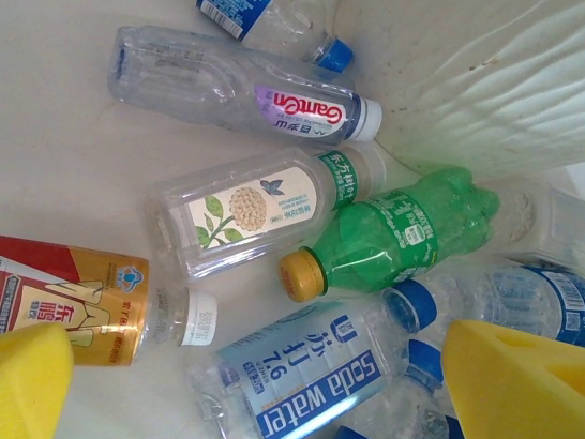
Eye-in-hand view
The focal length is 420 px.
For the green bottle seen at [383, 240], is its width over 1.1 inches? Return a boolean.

True

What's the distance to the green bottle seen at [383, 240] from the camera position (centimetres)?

Around 25.3 centimetres.

